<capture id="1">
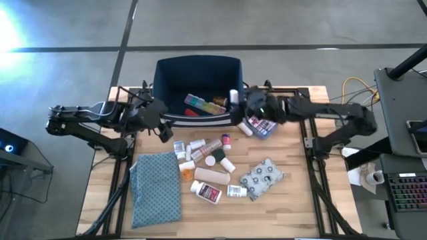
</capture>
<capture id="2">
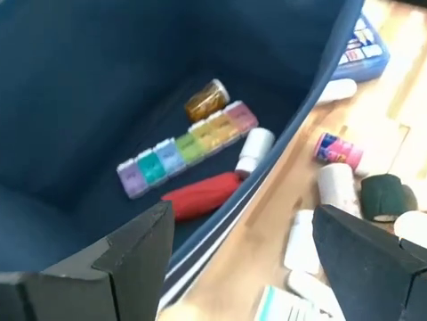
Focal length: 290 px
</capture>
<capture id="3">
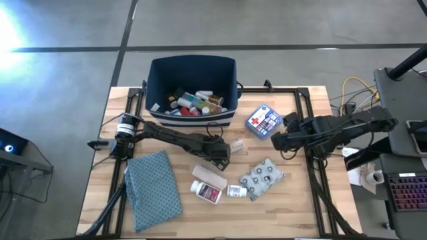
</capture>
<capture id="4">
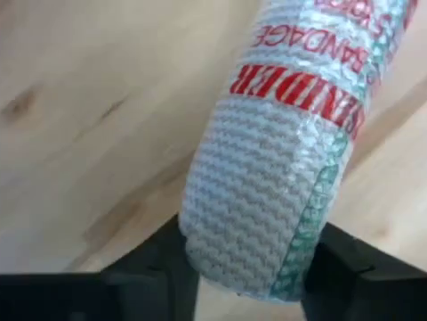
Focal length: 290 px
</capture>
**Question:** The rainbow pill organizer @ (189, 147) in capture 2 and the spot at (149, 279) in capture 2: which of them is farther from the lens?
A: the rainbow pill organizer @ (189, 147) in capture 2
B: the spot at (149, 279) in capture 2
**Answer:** A

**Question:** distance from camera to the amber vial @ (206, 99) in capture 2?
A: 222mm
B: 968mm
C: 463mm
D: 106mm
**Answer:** C

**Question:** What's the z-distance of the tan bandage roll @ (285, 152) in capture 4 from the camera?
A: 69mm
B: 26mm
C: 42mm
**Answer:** A

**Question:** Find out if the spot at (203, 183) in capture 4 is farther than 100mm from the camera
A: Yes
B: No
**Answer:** B

